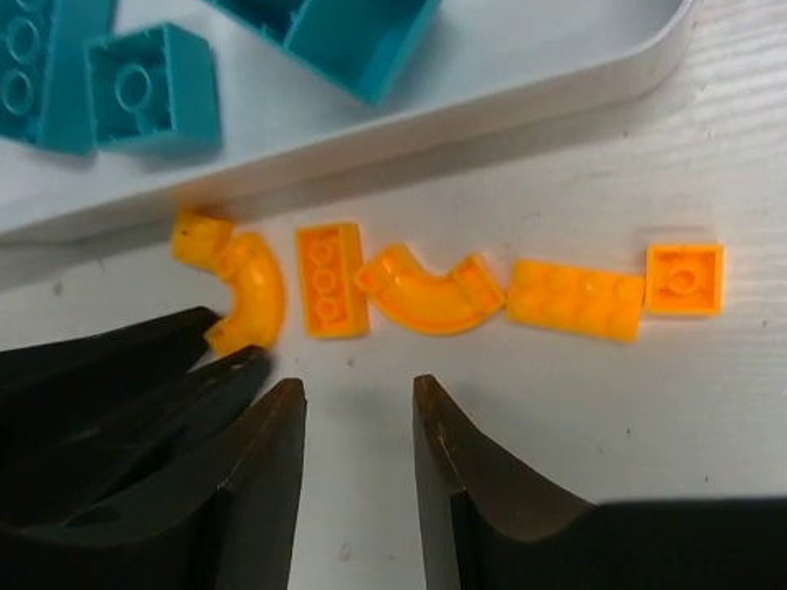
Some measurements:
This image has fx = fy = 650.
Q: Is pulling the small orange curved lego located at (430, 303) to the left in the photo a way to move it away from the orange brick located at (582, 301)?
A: Yes
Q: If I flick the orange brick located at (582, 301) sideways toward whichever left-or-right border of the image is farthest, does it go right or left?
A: Left
